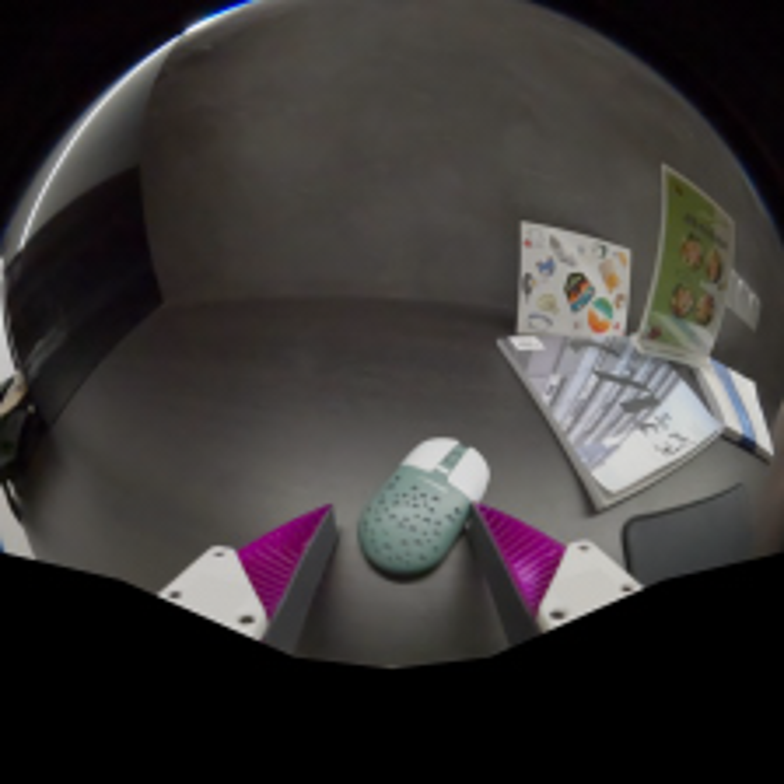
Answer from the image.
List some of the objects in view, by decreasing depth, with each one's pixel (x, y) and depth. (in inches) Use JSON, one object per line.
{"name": "white sticker sheet", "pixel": [579, 285], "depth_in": 13.9}
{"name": "gray magazine", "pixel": [624, 418], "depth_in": 9.8}
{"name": "green and white computer mouse", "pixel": [421, 509], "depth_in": 6.3}

